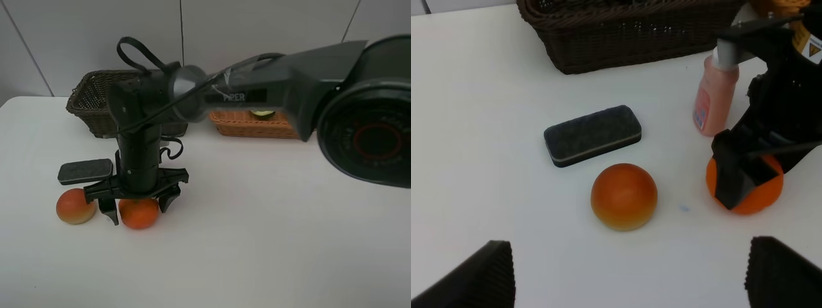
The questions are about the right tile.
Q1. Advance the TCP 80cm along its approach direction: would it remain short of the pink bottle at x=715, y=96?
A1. no

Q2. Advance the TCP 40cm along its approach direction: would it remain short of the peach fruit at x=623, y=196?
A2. no

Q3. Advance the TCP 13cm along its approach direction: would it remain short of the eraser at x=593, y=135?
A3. yes

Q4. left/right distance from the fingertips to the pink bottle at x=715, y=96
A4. About 10.2cm to the right.

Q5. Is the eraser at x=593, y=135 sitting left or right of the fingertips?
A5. Left, as far as I can tell.

